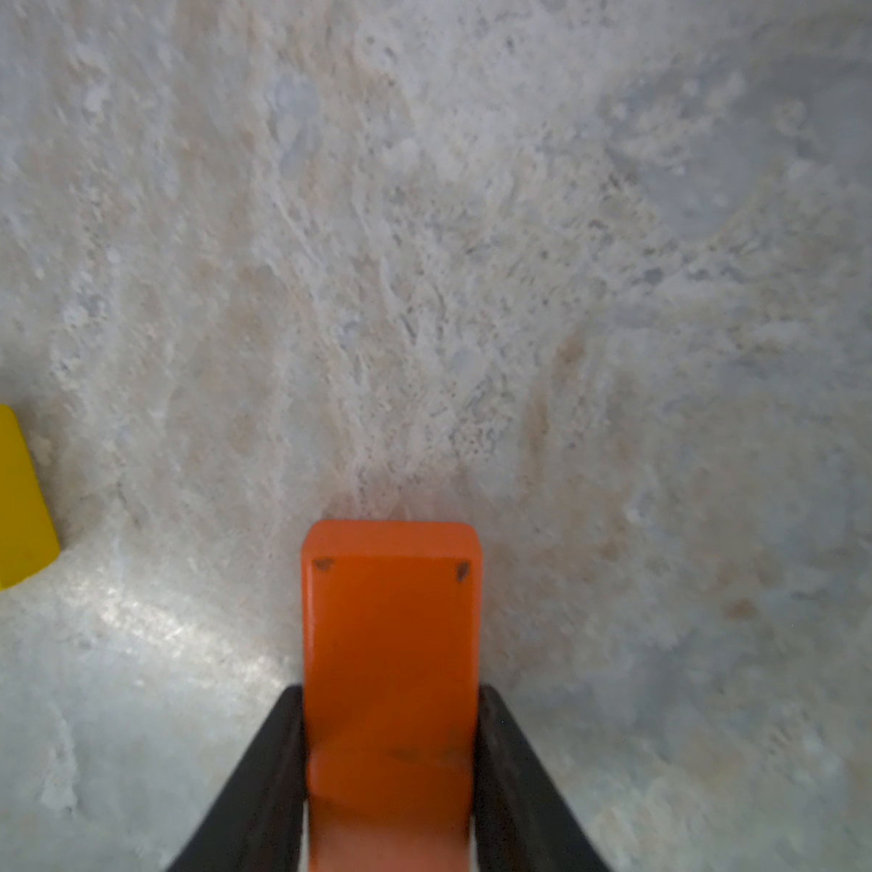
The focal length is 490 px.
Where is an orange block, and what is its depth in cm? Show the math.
Pixel: (392, 576)
Opposite edges: (304, 696), (477, 696)
Apparent size = 477 - 304 = 173 px
Physical size ~ 2.9 cm
Depth = focal length * physical size / apparent size = 490 * 2.9 / 173 = 8.2 cm
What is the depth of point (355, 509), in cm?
9.2
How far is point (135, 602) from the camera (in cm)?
9.7
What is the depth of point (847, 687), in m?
0.09
